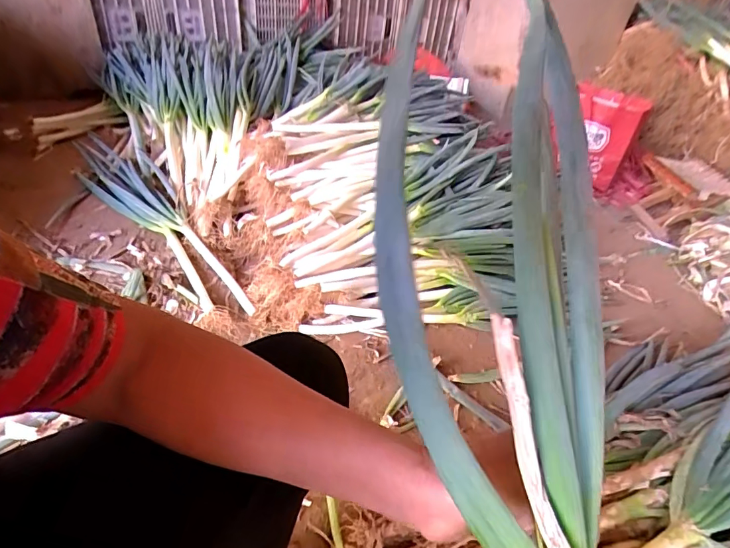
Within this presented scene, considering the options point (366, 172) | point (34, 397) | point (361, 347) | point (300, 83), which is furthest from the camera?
point (300, 83)

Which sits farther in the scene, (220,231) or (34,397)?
(220,231)

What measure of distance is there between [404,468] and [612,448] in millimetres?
593

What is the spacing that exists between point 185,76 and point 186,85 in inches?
1.20

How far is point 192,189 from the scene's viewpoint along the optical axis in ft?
3.971

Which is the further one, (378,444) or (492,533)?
(378,444)

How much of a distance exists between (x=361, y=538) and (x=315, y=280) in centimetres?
52.1

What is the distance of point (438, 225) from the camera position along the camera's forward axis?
44.90 inches

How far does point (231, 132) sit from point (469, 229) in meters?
0.763

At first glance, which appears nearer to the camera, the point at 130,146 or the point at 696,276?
the point at 696,276

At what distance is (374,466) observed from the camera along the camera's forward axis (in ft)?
0.907

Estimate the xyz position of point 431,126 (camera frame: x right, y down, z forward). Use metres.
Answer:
(0.202, -0.444, 1.321)

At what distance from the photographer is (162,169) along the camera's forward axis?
1307 mm

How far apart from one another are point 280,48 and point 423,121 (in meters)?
0.672

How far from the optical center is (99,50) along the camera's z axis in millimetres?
1694

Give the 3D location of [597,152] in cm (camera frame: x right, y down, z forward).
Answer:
(78.9, -41.4, 149.3)

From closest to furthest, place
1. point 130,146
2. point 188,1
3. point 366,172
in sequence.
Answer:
1. point 366,172
2. point 130,146
3. point 188,1

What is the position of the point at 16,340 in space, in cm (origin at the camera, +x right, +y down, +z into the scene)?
(-18.5, 3.5, 23.3)

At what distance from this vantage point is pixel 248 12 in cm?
184.4

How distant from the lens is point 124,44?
1638 millimetres

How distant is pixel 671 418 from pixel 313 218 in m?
0.863

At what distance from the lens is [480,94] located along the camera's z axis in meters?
2.088

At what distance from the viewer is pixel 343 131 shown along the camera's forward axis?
3.937 feet
